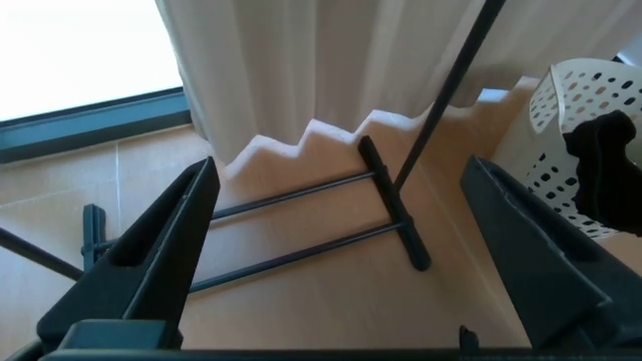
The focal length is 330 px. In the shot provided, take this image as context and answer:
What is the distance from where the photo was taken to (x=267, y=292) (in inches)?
30.55

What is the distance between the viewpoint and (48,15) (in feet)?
2.423

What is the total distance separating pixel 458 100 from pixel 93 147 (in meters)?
1.116

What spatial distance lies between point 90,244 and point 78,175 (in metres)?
0.243

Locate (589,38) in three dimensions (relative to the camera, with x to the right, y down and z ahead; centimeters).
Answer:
(84.4, -44.0, 102.1)

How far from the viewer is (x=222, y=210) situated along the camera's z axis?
0.874 meters

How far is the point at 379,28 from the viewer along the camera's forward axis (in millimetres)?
734

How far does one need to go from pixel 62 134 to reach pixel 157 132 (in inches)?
9.39

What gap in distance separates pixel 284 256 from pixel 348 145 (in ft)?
1.300

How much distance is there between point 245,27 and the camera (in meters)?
0.656

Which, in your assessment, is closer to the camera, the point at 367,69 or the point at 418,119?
the point at 367,69

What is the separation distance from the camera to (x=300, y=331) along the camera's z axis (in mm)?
734

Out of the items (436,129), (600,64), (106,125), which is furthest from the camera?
(436,129)

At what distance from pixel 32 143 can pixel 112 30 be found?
39.2 centimetres

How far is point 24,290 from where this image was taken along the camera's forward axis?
751 mm

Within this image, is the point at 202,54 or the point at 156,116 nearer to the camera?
the point at 202,54

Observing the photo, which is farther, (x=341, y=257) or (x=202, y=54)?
(x=341, y=257)

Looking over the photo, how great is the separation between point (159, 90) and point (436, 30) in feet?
2.580

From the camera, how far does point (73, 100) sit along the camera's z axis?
0.923 meters

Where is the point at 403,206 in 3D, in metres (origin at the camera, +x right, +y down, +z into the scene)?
(0.227, 0.070, 0.876)

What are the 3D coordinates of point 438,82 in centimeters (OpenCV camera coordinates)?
(34.7, -28.0, 94.7)

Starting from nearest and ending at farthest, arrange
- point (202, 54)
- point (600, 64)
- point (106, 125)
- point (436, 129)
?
1. point (202, 54)
2. point (600, 64)
3. point (106, 125)
4. point (436, 129)

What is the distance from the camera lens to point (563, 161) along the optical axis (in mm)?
638
